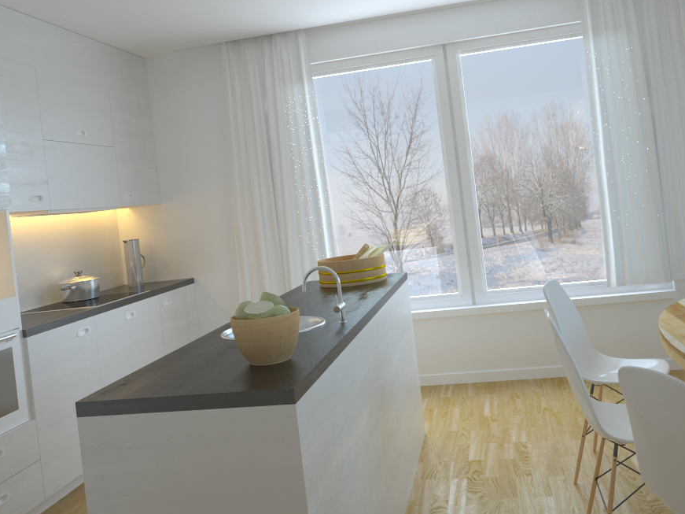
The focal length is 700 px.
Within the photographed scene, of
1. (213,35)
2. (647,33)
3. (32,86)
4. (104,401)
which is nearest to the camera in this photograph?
(104,401)

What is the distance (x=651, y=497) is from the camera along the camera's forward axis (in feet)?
9.94

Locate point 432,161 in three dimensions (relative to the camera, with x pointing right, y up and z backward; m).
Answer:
(0.66, 0.70, -5.10)

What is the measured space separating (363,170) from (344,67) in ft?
2.58

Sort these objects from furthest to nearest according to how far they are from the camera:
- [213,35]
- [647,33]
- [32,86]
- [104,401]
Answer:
[213,35]
[647,33]
[32,86]
[104,401]

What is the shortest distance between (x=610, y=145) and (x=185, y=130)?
3.15 meters

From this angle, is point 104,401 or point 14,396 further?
point 14,396

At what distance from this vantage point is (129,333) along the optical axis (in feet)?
14.7

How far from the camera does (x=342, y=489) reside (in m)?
2.13

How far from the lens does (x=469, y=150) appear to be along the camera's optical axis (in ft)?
16.5

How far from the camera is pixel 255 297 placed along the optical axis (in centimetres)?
530

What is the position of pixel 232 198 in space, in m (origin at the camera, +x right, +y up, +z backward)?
(-0.84, 0.44, -5.29)

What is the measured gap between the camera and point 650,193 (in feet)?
15.1

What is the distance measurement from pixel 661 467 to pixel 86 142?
3.90 meters

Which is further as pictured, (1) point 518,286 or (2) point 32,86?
(1) point 518,286

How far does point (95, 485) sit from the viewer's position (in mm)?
1894

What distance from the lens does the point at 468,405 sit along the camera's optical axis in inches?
180

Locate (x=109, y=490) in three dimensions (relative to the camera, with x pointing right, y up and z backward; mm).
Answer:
(-607, -606, -1886)

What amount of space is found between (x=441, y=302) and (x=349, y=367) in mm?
2866

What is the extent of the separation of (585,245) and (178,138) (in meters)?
3.15

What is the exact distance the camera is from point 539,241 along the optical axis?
16.4ft

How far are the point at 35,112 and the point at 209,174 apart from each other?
5.09 feet

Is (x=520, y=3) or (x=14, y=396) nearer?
(x=14, y=396)
